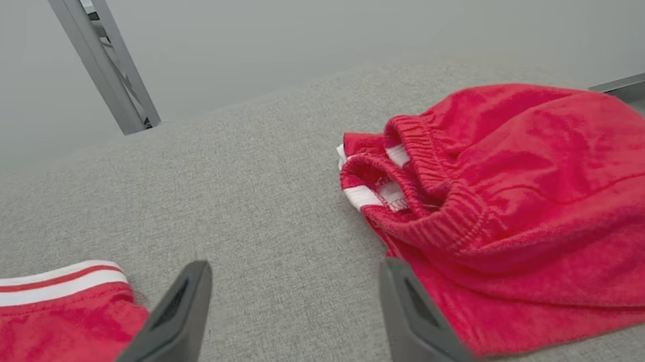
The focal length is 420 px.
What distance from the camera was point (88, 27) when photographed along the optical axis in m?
0.589

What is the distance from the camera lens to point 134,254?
0.234 m

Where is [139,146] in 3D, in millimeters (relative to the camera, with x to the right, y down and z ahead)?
(-165, -31, 368)

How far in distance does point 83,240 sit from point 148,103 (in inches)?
18.47

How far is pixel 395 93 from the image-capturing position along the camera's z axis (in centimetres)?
36.3

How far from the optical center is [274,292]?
19.6cm

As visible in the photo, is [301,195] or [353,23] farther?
[353,23]

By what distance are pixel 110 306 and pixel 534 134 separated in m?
0.210

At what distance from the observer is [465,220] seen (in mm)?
153

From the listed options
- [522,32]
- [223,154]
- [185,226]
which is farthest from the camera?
[522,32]

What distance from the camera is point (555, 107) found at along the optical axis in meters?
0.206

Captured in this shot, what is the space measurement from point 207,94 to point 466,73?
0.445 m

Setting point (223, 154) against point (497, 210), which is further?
point (223, 154)

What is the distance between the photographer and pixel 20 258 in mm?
247

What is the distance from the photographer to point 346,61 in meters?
0.728

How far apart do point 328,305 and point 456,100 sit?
0.138 metres

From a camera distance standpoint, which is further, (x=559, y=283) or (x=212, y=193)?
(x=212, y=193)

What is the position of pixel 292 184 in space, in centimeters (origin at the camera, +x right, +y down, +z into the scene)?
(-1.9, 0.3, 26.7)

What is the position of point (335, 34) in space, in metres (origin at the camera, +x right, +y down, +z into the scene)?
(0.019, -0.230, 0.698)

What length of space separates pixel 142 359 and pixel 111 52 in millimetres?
657

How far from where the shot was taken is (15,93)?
592mm

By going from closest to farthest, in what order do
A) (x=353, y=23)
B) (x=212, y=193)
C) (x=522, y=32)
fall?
(x=212, y=193) < (x=353, y=23) < (x=522, y=32)

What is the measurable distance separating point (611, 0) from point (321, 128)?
2.428 feet
